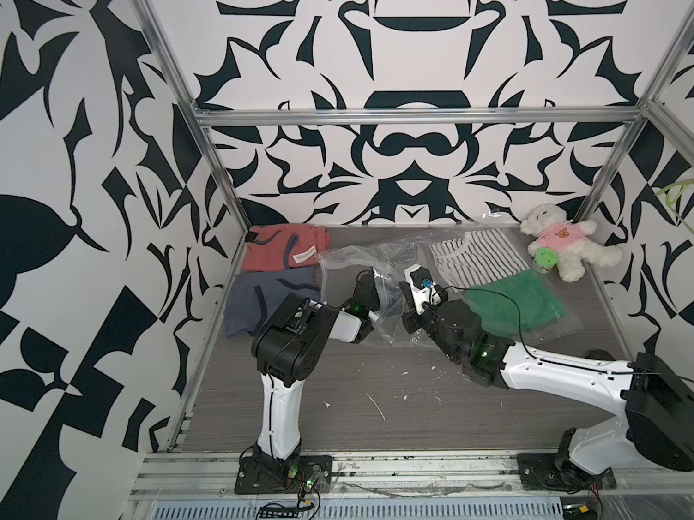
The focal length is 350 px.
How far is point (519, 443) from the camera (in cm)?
80.1
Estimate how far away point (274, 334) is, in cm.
55.5
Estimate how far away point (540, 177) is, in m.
1.114
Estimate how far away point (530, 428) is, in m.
0.824
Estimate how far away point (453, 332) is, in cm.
57.2
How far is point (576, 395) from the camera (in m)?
0.501
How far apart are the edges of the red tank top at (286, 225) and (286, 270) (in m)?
0.177
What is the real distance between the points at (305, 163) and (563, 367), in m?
0.892
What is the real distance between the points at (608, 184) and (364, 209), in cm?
78.9
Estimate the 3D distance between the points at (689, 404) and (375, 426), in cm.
59.8
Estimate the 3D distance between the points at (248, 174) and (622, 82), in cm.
107.2
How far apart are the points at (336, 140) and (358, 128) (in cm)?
7.6
